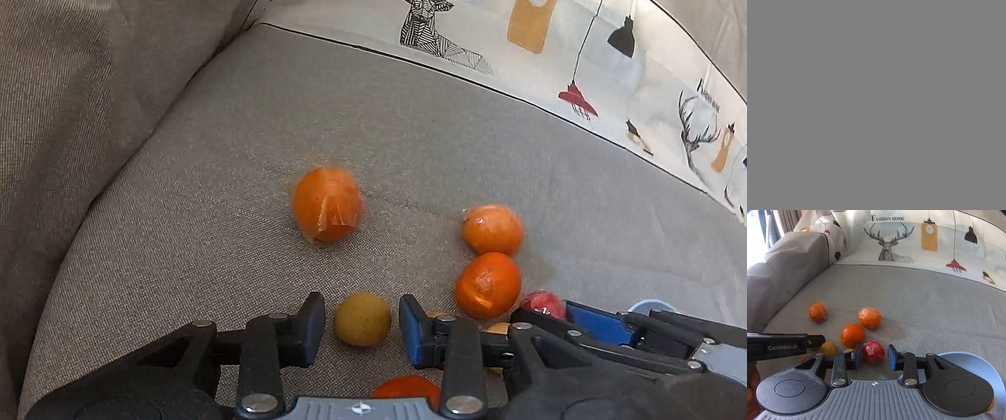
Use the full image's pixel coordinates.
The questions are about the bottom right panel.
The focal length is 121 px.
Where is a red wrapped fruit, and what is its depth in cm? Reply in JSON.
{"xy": [873, 352], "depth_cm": 13.4}
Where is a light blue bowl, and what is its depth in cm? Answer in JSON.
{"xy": [973, 365], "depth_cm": 11.9}
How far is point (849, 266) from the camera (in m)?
0.375
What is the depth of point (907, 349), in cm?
17.6
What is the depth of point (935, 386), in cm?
4.9
